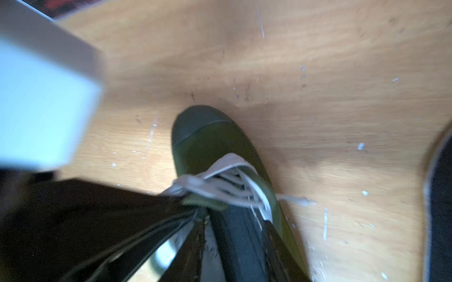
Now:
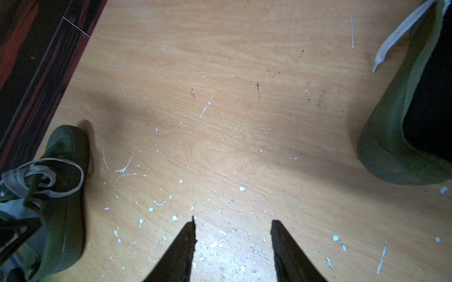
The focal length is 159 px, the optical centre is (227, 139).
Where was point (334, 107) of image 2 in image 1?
[260, 97]
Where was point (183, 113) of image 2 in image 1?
[134, 141]
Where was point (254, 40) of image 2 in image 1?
[181, 53]
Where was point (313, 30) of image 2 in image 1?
[228, 29]
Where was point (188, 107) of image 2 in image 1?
[137, 134]
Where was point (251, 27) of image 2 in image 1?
[175, 41]
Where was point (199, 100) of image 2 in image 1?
[146, 125]
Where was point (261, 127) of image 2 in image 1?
hidden
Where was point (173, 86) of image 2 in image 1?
[120, 118]
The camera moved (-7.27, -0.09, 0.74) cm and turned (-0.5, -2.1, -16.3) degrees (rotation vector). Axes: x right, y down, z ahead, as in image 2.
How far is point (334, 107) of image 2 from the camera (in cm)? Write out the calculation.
Same point in image 1: (260, 97)
Lens distortion: small
With the camera's turn undone = (260, 97) rotated by (0.5, 2.1, 16.3) degrees = (277, 107)
Parallax in x = 277 - 334 = -57 px
Pixels from centre = 277 - 227 = 50 px
Depth = (focal length * move right - pixels from centre * move ahead) / parallax = (159 * (-7.27) - 50 * 0.74) / (-57) = (-1155.93 - 37) / (-57) = -1192.93 / (-57) = 20.9 cm
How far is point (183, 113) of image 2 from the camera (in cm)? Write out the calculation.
Same point in image 1: (134, 141)
Lens distortion: small
With the camera's turn undone = (134, 141) rotated by (0.5, 2.1, 16.3) degrees = (145, 115)
Parallax in x = 145 - 183 = -38 px
Pixels from centre = 145 - 227 = -82 px
Depth = (focal length * move right - pixels from centre * move ahead) / parallax = (159 * (-7.27) - (-82) * 0.74) / (-38) = (-1155.93 - (-60.68)) / (-38) = -1095.25 / (-38) = 28.8 cm
